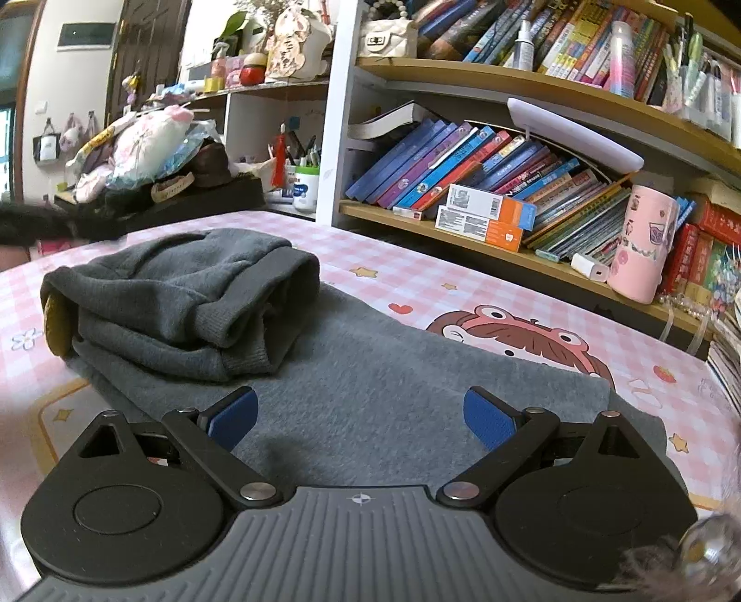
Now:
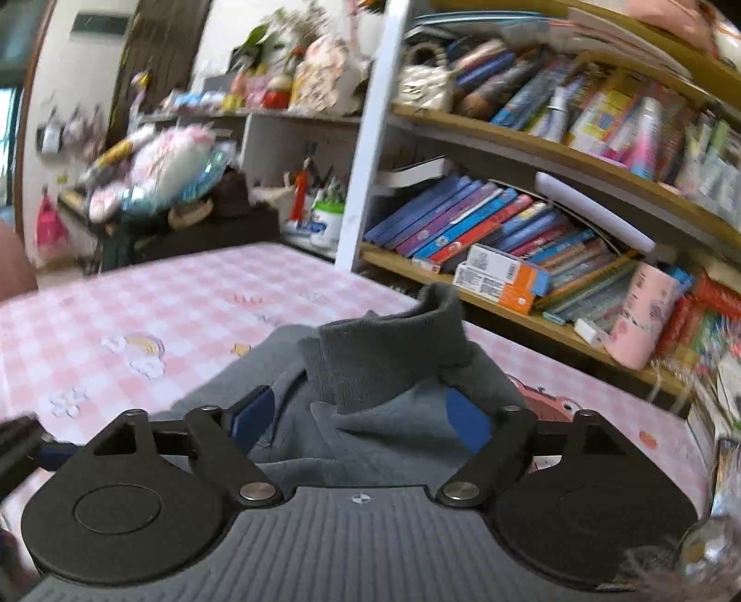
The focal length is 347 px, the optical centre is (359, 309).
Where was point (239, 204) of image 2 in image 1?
[219, 174]
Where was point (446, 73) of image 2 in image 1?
[407, 22]
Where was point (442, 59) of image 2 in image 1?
[403, 11]
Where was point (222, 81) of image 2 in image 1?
[204, 69]
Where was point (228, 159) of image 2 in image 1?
[206, 133]
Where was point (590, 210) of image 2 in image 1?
[571, 133]
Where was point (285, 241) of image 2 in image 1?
[268, 209]
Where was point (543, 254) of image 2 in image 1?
[529, 189]
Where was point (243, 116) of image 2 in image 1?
[223, 96]
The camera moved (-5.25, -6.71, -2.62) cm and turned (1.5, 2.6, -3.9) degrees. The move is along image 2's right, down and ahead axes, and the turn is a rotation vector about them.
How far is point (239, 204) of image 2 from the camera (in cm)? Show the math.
In image 1: (219, 174)
Lens distortion: too large to triangulate
Estimated depth ≈ 64.6 cm
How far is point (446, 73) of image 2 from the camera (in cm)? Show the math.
In image 1: (407, 22)
Lens distortion: too large to triangulate
Estimated depth ≈ 46.9 cm
